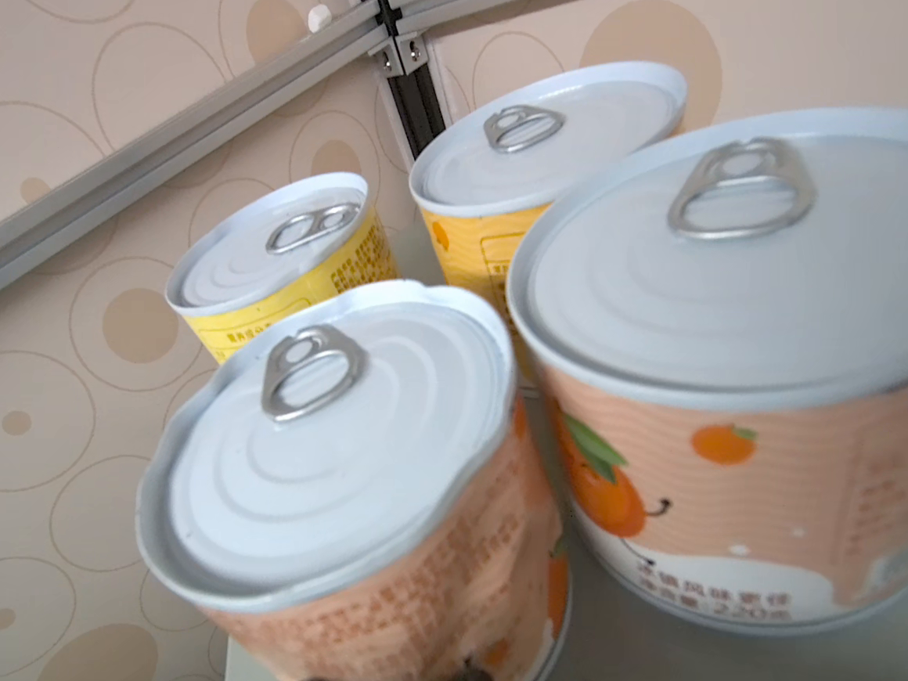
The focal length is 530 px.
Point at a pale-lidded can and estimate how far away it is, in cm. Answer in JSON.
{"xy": [350, 519], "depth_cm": 7.8}
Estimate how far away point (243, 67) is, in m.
0.427
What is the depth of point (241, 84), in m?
0.402
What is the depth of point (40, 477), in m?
0.416
